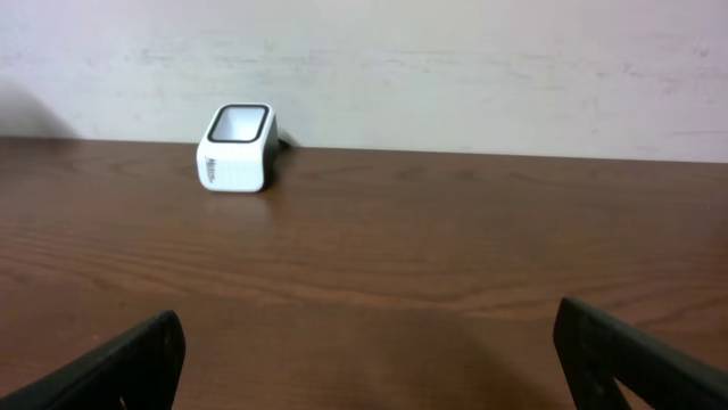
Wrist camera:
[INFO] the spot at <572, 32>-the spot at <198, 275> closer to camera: the spot at <198, 275>
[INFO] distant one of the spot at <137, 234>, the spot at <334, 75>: the spot at <334, 75>
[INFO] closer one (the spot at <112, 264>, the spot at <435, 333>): the spot at <435, 333>
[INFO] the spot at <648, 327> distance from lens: 29.9 cm
